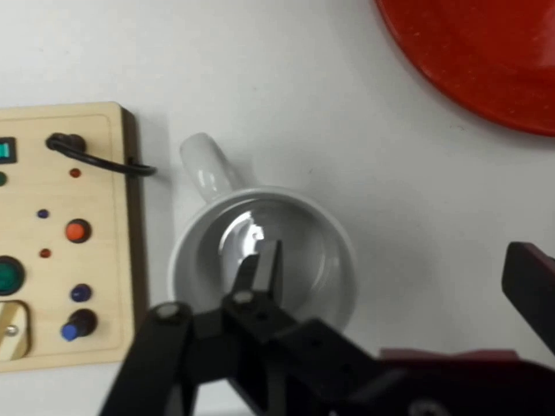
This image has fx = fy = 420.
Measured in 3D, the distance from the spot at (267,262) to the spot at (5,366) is 212 mm.
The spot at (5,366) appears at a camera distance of 262 mm.
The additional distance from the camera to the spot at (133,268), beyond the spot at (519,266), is 119 mm.
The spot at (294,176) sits 280 mm from the camera.
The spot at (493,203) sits 275 mm from the camera.
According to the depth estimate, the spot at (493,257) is 275 mm from the camera.
